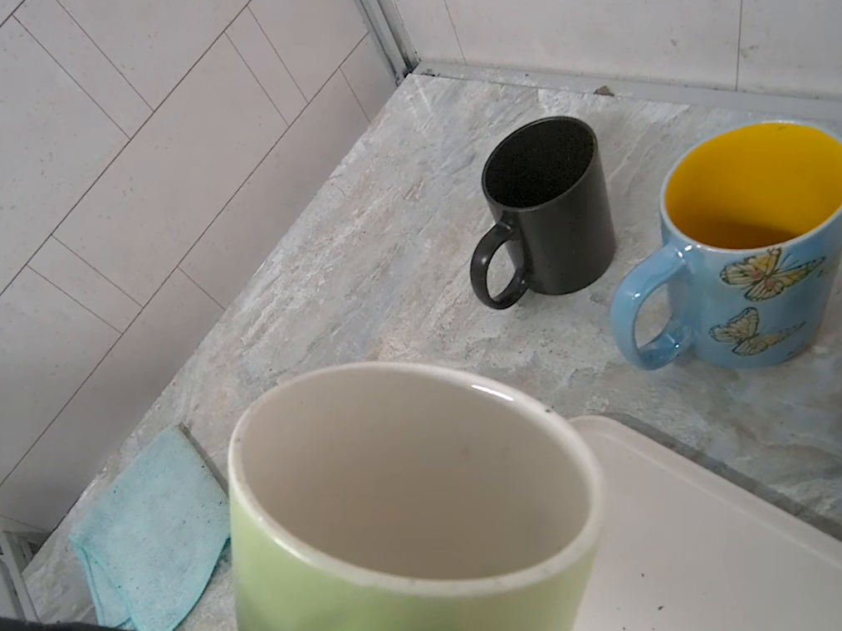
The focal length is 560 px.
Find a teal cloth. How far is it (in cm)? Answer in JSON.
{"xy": [153, 535], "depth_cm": 52.1}
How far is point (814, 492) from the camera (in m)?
0.313
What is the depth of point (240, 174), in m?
0.667
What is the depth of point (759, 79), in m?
0.463
